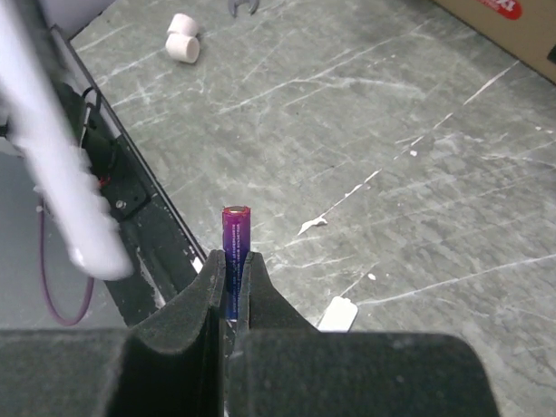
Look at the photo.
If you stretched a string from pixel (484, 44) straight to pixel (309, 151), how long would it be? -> 22.8 centimetres
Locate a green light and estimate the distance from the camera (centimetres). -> Not in view
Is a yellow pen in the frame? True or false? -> False
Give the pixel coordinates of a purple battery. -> (236, 237)
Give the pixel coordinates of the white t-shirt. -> Not in frame
